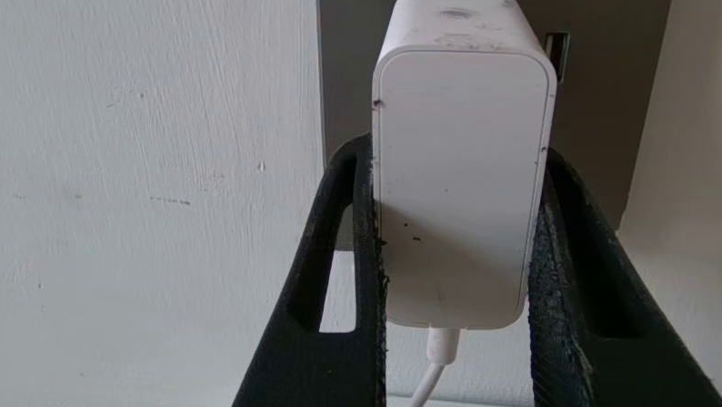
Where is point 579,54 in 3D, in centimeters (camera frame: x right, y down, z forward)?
(5.7, -3.8, 14.8)

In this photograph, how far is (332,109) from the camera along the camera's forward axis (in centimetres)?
16.3

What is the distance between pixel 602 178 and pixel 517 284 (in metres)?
0.069

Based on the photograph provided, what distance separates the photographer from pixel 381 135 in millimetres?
100

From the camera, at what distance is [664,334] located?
7.8 cm

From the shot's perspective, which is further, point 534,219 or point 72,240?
point 72,240

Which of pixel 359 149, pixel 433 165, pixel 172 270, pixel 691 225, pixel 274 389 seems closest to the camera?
pixel 274 389

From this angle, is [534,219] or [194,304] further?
[194,304]

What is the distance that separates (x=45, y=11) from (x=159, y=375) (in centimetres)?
13.6

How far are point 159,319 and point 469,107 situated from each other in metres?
0.162

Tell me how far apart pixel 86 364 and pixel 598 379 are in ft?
0.699

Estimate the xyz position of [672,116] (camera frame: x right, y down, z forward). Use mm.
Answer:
(88, -25, 161)

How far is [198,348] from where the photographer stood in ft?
0.733

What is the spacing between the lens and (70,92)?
17.8cm

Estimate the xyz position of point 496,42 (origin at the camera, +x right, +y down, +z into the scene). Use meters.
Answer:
(0.022, -0.026, 0.094)

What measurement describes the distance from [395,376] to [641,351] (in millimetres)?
153

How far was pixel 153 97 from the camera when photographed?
0.577 feet

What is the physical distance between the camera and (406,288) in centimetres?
11.7

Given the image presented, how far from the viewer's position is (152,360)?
229mm

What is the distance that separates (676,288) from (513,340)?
5.7 centimetres

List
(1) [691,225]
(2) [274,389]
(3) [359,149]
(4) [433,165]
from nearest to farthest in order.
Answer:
(2) [274,389], (4) [433,165], (3) [359,149], (1) [691,225]

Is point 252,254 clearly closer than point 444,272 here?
No

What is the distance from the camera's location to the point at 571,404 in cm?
7.8
